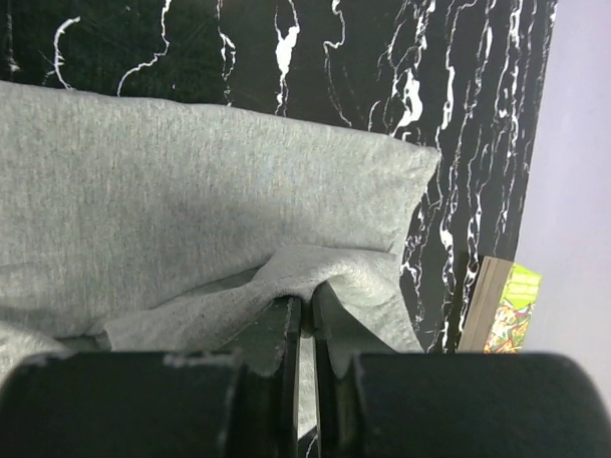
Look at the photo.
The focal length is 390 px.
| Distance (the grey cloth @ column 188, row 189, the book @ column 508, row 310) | 40.3 cm |
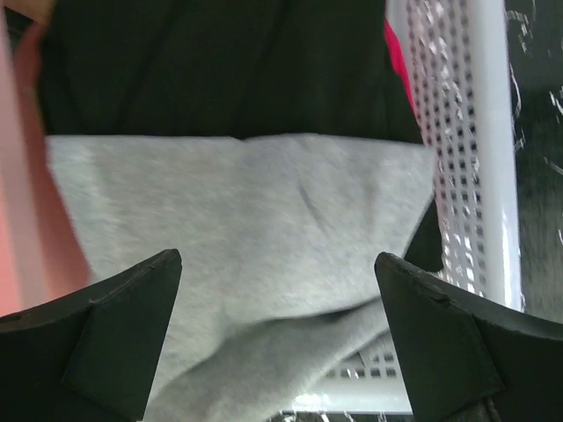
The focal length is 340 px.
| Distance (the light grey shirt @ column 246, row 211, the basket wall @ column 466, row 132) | 14.1 cm |
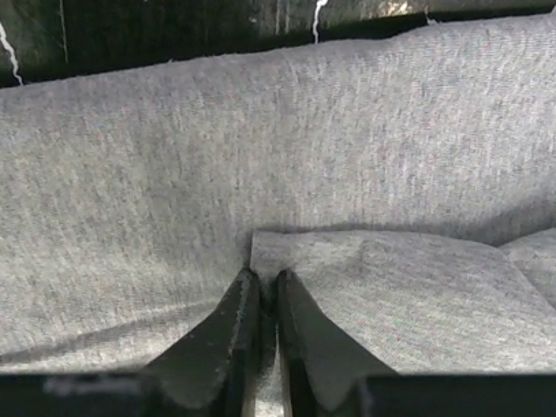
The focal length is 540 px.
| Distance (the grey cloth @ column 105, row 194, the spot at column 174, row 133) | 2.1 cm |
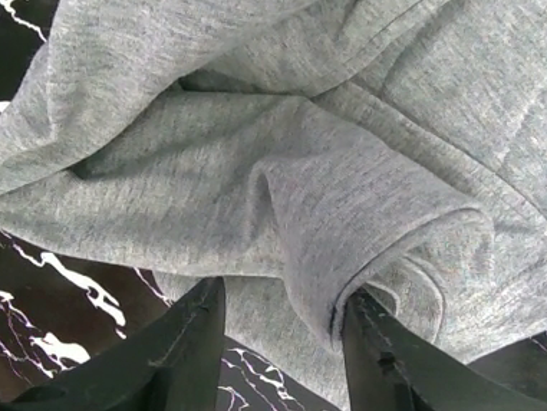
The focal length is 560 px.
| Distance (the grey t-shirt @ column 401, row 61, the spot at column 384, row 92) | 1.1 cm |
